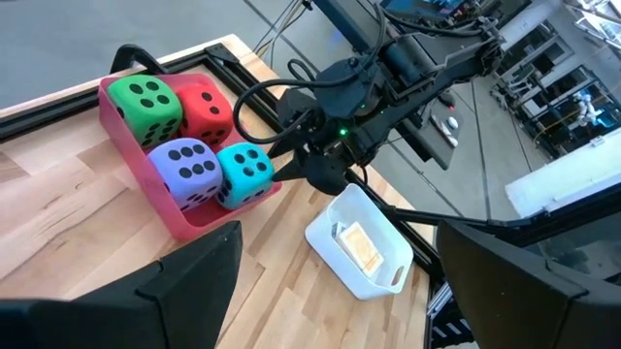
Would someone who claims the red die located at (206, 105) lies left of the image centre be mistaken?

No

If the robot was trying to centre the red die located at (206, 105), did its aim overshoot to the left?

No

